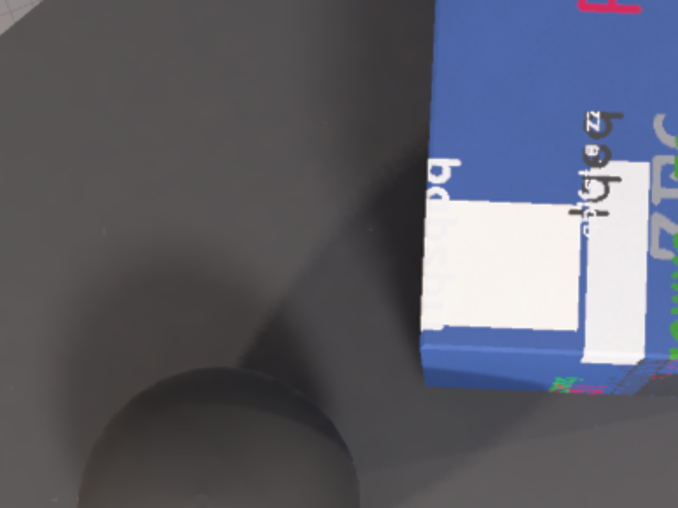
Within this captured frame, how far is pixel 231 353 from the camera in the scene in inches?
16.21

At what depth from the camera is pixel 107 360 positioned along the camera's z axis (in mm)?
413

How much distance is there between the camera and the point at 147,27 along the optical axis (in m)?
0.426

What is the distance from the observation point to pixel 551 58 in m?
0.346

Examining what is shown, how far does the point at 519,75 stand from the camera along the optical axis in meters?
0.346

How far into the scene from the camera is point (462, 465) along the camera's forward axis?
40.5 centimetres

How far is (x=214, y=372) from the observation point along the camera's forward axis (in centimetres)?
37.2

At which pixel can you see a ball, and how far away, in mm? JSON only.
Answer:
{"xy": [219, 507], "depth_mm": 350}

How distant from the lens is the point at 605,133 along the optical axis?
0.343m
